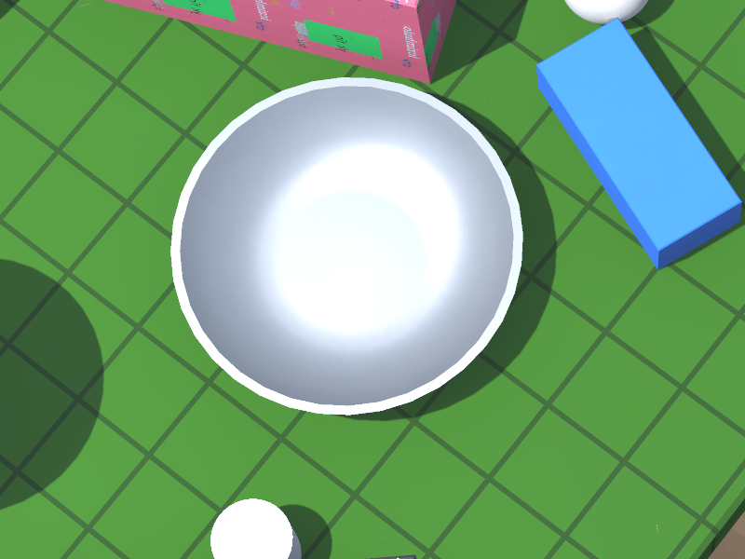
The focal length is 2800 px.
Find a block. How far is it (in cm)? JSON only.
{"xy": [638, 143], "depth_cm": 89.9}
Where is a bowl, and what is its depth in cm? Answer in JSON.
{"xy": [346, 246], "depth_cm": 91.6}
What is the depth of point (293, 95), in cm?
91.2
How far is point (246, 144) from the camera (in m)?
0.915
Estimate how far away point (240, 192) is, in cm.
91.8
